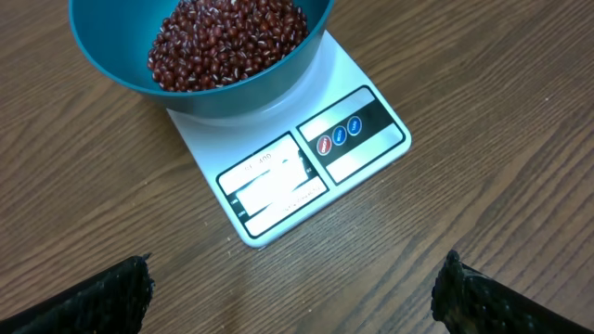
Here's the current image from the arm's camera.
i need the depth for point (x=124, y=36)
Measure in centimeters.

I'd say 21.8 centimeters.

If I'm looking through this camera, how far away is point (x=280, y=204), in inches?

8.8 inches.

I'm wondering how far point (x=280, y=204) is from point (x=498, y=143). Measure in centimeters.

That's roughly 18.4 centimeters.

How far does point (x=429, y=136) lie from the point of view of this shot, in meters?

It's roughly 0.249 meters from the lens.

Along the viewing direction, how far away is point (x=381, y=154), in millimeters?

The depth is 232 millimeters.

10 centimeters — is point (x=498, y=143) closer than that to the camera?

No

